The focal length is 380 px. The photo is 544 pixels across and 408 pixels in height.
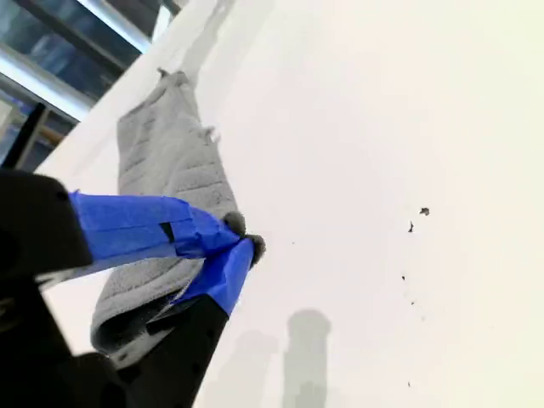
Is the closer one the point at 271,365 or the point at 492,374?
the point at 492,374

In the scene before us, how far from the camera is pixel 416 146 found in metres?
0.171

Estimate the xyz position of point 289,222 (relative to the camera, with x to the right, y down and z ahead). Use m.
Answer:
(0.007, 0.010, 0.201)

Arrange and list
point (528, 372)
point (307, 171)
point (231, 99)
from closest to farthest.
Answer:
point (528, 372) < point (307, 171) < point (231, 99)

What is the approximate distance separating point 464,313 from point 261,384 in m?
0.089

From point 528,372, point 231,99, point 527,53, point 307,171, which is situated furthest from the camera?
point 231,99

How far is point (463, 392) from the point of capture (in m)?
0.117

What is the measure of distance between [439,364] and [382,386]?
0.071 feet

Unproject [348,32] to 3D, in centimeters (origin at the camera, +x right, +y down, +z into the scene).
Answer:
(4.7, -10.8, 24.4)

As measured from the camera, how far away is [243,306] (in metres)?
0.195

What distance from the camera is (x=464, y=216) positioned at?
142 millimetres

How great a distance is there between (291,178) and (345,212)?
0.156 feet

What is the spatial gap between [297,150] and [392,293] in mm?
107

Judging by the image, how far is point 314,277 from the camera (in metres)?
0.174

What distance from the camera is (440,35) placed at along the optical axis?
19.0cm

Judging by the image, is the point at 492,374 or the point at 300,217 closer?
the point at 492,374

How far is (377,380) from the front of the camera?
5.33 inches

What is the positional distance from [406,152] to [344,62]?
9.0 cm

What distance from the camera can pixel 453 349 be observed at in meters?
0.124

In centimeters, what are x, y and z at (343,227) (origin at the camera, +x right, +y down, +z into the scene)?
(3.2, 1.1, 17.6)

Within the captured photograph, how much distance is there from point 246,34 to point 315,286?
0.881 ft

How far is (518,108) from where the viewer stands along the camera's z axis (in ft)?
0.479

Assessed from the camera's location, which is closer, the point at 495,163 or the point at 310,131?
the point at 495,163
